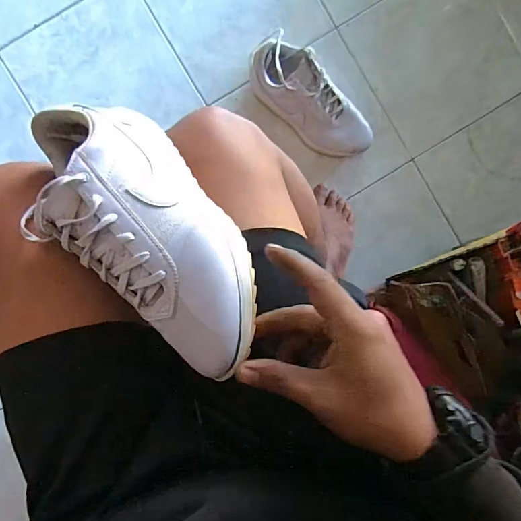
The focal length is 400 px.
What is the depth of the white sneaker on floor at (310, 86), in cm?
73.4
